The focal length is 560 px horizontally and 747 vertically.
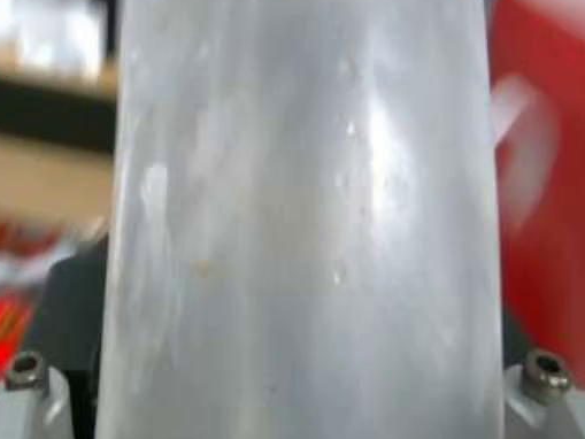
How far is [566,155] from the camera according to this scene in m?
0.251

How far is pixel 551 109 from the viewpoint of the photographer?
25.9cm

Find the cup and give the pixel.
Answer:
[300, 220]

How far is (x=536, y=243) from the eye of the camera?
268 mm

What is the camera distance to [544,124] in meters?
0.264
